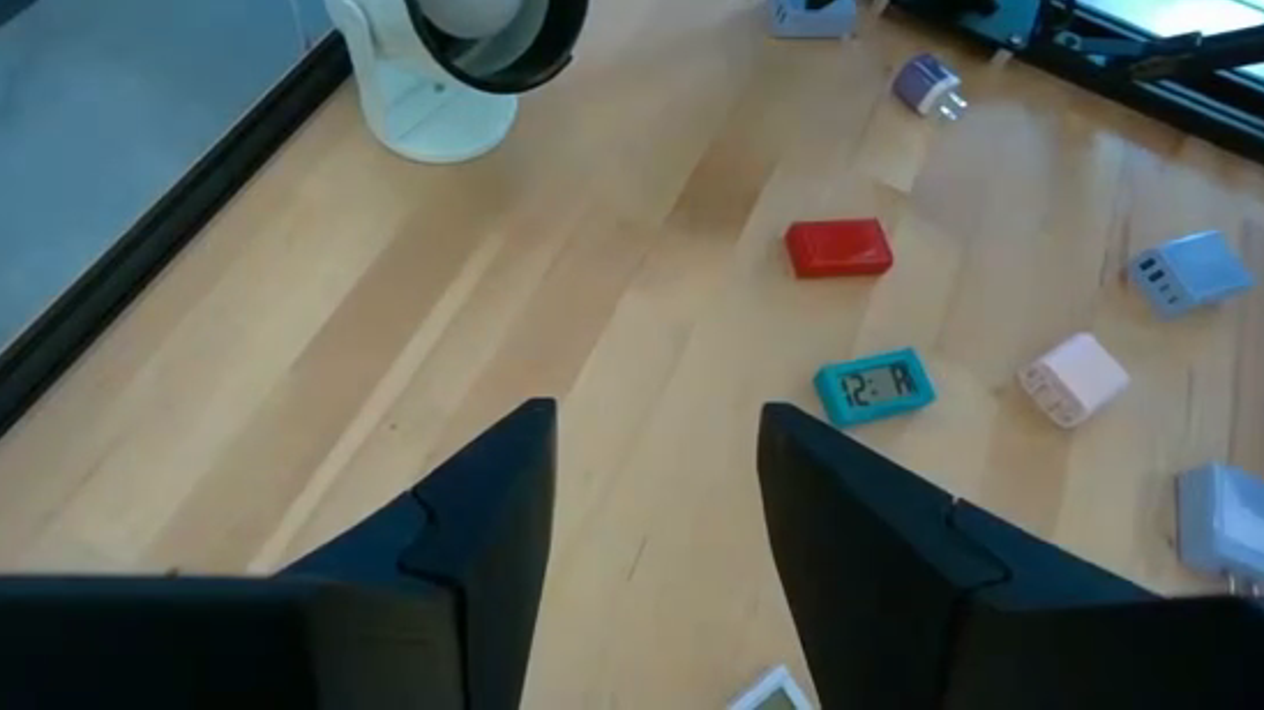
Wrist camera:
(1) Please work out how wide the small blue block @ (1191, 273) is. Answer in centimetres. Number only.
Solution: 4.5
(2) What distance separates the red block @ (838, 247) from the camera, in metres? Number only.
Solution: 0.479
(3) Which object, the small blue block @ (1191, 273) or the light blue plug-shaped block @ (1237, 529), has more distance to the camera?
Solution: small blue block
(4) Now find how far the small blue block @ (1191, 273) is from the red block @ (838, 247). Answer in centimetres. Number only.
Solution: 24.2
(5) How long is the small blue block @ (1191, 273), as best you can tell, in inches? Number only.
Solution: 2.5
